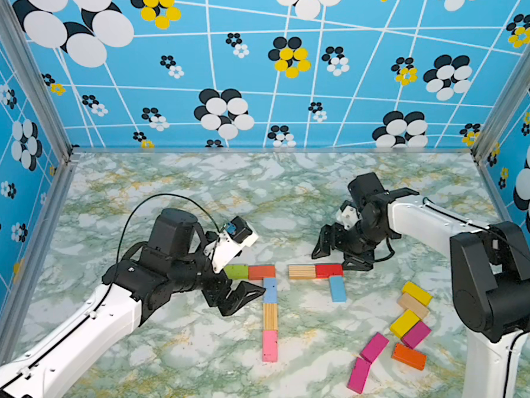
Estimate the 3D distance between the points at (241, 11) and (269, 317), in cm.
66.6
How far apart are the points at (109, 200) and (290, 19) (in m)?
0.628
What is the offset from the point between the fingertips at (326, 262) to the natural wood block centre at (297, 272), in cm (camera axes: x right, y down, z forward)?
-6.6, 2.1, -0.2
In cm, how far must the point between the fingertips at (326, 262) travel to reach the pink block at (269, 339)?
21.6
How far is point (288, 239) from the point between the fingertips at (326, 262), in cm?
11.0
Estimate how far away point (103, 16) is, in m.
0.963
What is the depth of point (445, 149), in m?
1.229
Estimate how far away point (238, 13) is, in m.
0.967
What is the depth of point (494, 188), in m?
1.203
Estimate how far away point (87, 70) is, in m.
1.067
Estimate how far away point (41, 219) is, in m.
1.144
